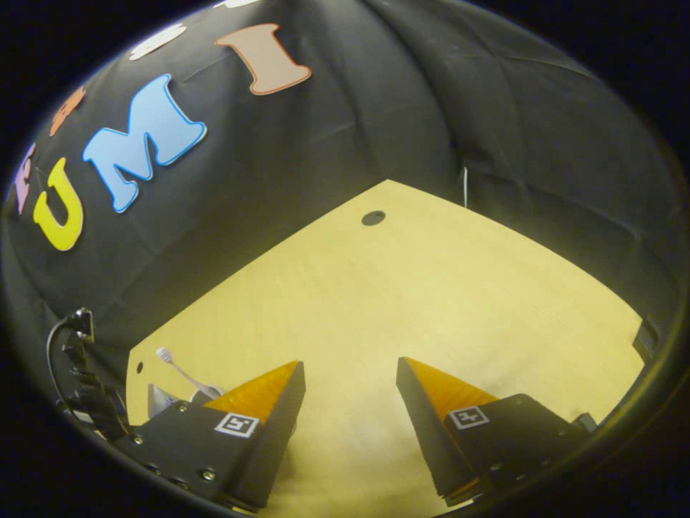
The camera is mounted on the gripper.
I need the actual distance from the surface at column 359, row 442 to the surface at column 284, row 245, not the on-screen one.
about 0.520 m
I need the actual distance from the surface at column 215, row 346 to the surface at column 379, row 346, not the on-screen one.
about 0.354 m
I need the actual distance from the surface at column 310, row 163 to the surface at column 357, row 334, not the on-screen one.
about 0.456 m
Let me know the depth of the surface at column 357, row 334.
about 0.305 m
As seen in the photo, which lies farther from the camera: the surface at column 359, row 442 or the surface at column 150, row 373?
the surface at column 150, row 373
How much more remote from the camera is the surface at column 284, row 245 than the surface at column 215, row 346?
about 0.184 m
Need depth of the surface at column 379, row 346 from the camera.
about 0.277 m
